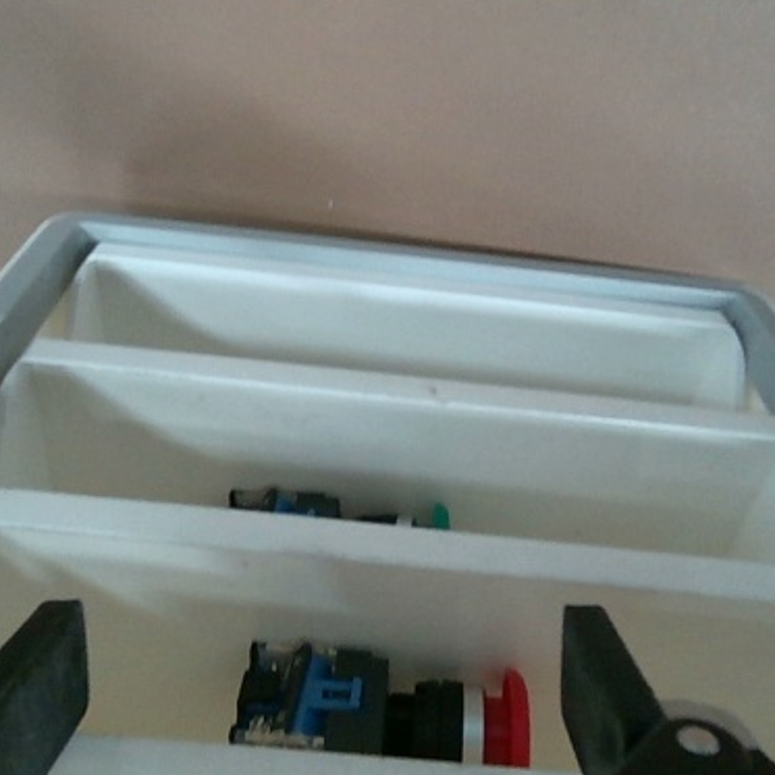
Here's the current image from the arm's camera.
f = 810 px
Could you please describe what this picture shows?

A white divided bin with a grey rim sits against a brown surface, holding a red-capped push button in the near compartment and a partly hidden green-capped one behind it, with dark gripper fingers at the lower edges.

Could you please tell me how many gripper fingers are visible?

Two gripper fingers are visible.

Is the red-capped button at [391, 709] beyond where the jaws end up after a 0.8 inches advance along their pointing direction?

Yes.

